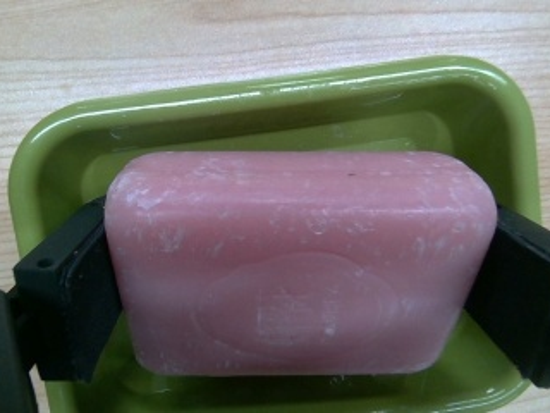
How long is the pink soap seen at (298, 257) physically? Approx. 7.5 centimeters
3.8 centimeters: is the pink soap seen at (298, 257) wider than that? True or false? True
Depth-wise, the pink soap seen at (298, 257) or the green soap dish seen at (432, 104): which comes first? The pink soap
how far is the pink soap seen at (298, 257) from the green soap dish seen at (432, 104) in real life Approx. 6.6 centimeters
